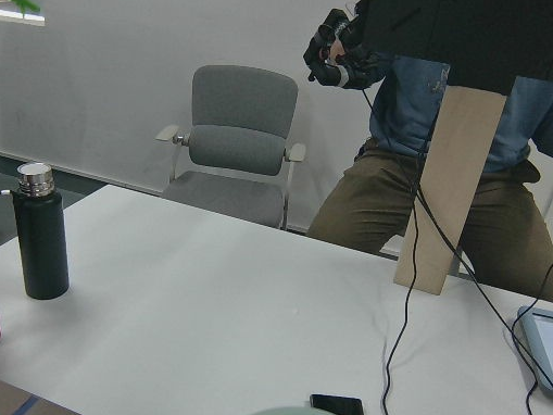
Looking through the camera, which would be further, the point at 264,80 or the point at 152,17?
the point at 152,17

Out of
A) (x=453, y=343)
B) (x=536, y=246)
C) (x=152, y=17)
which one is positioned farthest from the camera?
(x=152, y=17)

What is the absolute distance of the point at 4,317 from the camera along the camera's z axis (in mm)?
777

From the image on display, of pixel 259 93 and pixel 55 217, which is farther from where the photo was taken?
pixel 259 93

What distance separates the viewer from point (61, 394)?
0.660 metres

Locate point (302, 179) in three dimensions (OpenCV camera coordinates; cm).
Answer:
(12.4, -13.2, 243.3)

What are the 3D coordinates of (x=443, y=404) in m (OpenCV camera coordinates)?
(0.247, 0.291, 0.743)

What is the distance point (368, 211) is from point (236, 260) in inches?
15.32

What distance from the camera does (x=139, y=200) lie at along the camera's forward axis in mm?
1214

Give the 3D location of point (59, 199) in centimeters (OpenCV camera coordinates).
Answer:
(-34.2, -1.3, 78.4)

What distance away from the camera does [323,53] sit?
3.471 feet

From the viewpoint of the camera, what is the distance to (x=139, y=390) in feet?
2.253

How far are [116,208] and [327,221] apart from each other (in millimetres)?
503

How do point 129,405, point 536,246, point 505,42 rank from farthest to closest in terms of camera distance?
point 536,246
point 505,42
point 129,405

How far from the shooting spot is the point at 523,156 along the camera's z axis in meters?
1.303

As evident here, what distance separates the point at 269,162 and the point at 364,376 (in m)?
1.450

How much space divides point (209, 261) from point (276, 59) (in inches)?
57.32

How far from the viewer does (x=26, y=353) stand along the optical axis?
0.718m

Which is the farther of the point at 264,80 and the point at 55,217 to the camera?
the point at 264,80

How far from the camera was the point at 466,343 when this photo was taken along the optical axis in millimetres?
878

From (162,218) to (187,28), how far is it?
1.435 meters

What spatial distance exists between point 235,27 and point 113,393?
1.880 meters

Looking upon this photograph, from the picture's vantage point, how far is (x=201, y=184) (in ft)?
6.851
